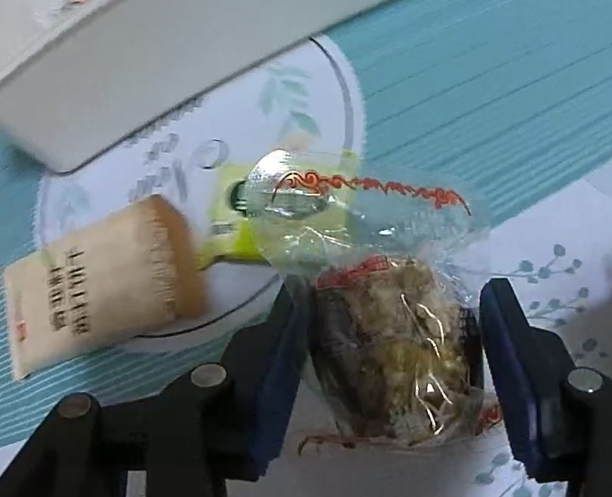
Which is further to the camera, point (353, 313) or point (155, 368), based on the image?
point (155, 368)

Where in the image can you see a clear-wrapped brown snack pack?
[394,342]

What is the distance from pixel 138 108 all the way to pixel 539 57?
0.709 ft

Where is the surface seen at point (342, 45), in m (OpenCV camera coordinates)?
(0.017, -0.108, 0.232)

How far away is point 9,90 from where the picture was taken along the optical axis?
7.59 inches

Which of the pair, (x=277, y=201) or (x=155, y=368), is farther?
(x=155, y=368)

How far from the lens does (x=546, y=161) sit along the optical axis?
0.579 feet

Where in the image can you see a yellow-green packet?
(235, 213)

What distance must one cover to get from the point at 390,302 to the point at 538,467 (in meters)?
0.053

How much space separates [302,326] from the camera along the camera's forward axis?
0.359 feet

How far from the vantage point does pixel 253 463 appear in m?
0.073

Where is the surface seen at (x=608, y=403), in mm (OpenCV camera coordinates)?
(51, 30, 66)

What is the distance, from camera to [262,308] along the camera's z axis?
0.191m

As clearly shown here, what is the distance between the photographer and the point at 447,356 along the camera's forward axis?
4.07 inches

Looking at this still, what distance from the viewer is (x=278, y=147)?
21.9 cm

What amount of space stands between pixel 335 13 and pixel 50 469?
0.794 ft

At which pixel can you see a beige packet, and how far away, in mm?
(99, 296), 203 mm

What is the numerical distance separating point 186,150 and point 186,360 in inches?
4.22

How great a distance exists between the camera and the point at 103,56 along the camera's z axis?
20.0cm

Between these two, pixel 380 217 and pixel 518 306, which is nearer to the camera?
pixel 518 306

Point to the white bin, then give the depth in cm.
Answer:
(243, 17), 21.2 cm
